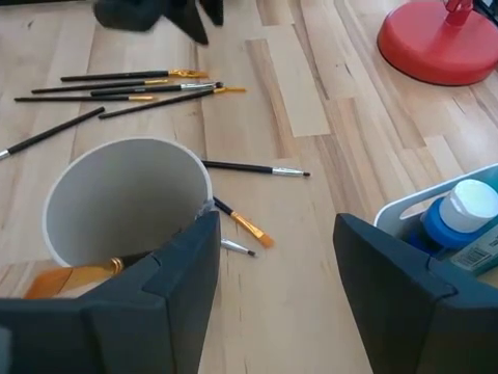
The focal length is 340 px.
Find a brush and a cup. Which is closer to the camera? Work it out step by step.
Brush: pixel (264, 238), depth ~ 29.0 cm
Cup: pixel (130, 195), depth ~ 22.5 cm
Comparison: 22.5 < 29.0
Closer: cup
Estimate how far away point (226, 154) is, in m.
0.343
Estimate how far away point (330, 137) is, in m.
0.357
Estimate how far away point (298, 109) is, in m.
0.378
